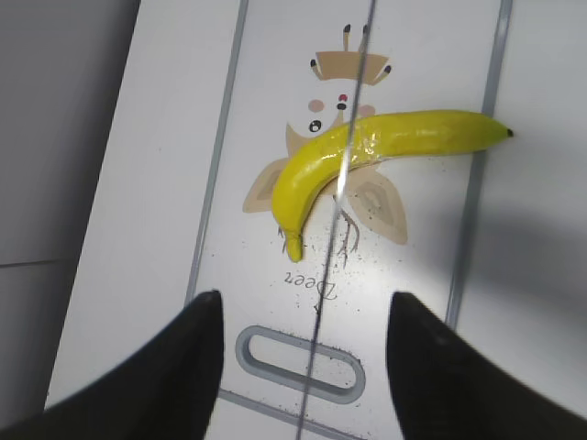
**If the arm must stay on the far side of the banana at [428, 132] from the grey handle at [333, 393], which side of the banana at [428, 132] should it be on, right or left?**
Right

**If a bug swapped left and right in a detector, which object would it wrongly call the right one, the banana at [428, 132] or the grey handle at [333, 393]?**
The grey handle

